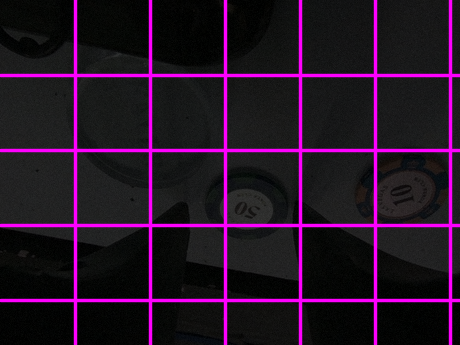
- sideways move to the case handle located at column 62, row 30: Left 2.0 inches.
